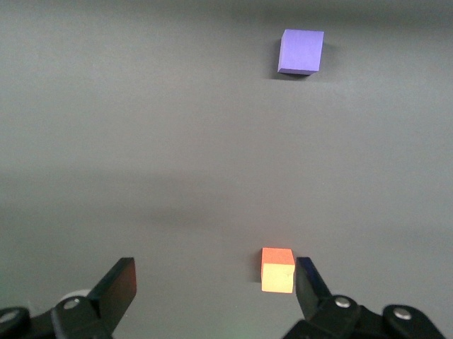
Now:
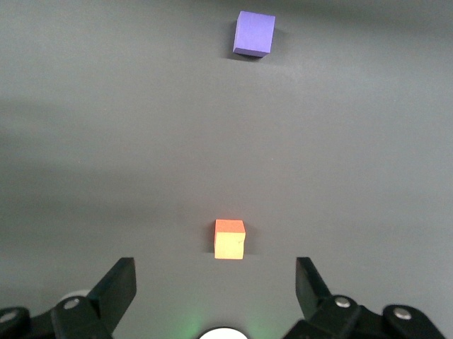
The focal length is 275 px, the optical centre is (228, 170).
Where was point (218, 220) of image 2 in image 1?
[265, 249]
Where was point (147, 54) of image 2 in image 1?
[190, 80]
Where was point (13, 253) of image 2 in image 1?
[69, 275]
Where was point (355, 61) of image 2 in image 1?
[420, 71]
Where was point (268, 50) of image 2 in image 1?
[317, 68]
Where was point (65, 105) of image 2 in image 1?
[113, 134]
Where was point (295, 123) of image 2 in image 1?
[349, 144]
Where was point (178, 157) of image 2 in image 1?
[221, 183]
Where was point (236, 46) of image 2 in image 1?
[281, 67]
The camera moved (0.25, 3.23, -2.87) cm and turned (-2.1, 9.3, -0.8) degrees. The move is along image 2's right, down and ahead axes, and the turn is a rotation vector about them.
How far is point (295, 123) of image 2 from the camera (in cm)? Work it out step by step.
In image 1: (349, 144)
Lens distortion: small
Without the rotation = (349, 144) rotated by (2.1, -9.3, 0.8) degrees = (300, 137)
Disparity in y = 137 − 123 = 14 px
Pixels from centre = 137 − 170 = -33 px
Depth = (focal length × move down − pixels from centre × move ahead) / disparity = (275 × 3.23 − (-33) × (-2.87)) / 14 = (888.25 − 94.71) / 14 = 793.54 / 14 = 56.7 cm
